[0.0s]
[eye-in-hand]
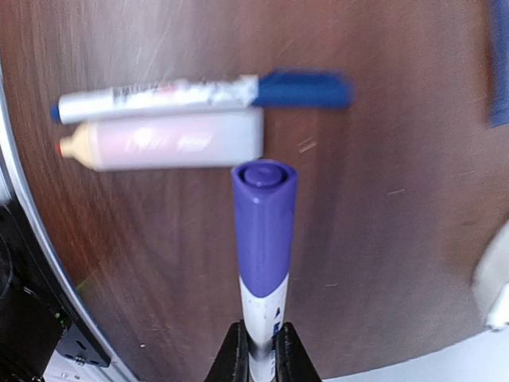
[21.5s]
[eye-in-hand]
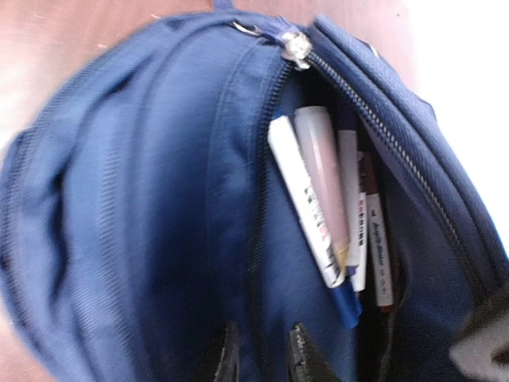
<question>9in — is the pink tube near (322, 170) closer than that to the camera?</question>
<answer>Yes</answer>
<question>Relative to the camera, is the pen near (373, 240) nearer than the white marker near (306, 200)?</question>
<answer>No</answer>
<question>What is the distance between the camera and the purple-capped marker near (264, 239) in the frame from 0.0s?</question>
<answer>2.2in</answer>
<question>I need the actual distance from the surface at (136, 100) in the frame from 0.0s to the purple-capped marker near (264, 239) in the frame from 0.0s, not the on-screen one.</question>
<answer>3.5in</answer>
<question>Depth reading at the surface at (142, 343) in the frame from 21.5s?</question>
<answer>3.1in</answer>
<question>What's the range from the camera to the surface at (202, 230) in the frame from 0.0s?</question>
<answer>5.8in</answer>
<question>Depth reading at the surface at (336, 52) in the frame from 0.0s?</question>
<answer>4.3in</answer>
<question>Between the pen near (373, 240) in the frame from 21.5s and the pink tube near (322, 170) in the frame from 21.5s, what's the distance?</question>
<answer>3.3in</answer>
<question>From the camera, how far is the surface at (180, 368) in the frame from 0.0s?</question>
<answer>8.8in</answer>
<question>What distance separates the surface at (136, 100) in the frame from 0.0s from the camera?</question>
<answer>4.1in</answer>
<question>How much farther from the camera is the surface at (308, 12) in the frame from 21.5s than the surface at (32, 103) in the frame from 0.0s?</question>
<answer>6.3in</answer>
